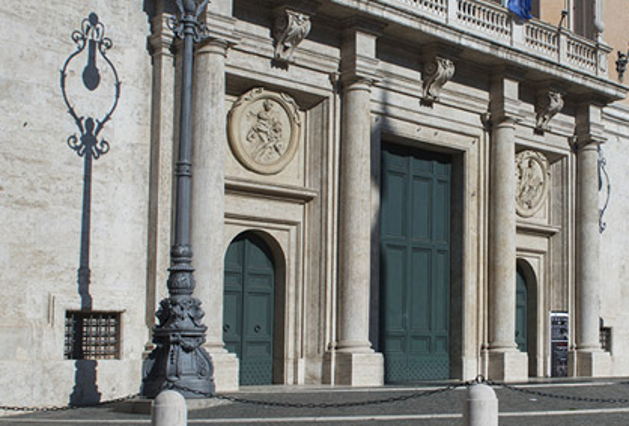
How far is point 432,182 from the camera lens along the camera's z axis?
927 inches

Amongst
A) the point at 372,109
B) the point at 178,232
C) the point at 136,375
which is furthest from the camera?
the point at 372,109

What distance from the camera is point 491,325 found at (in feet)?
77.2

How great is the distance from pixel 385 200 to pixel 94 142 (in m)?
6.63

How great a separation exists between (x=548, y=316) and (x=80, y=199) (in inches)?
486

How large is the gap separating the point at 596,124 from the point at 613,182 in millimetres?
2196

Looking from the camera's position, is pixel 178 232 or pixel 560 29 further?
pixel 560 29

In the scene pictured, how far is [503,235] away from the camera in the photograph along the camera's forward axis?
23551 millimetres

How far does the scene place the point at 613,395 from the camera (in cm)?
2000

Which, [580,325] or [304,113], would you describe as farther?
[580,325]

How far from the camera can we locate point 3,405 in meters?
16.0

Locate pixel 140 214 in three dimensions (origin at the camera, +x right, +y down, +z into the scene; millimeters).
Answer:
(-2550, 19, 18147)

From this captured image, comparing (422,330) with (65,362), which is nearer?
(65,362)

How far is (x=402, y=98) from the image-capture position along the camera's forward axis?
22321mm

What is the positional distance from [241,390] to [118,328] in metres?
2.10

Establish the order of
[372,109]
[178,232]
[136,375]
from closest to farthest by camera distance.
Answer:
[178,232]
[136,375]
[372,109]

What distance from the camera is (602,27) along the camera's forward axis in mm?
26830

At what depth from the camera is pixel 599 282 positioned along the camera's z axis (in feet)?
89.1

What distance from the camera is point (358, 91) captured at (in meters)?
20.8

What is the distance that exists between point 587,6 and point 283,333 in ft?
41.0

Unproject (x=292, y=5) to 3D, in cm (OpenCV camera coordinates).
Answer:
(-35, -332, 1958)

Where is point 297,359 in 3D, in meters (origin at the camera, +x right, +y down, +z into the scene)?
(-0.28, 2.41, 20.49)

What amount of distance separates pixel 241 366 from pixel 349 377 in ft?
5.76
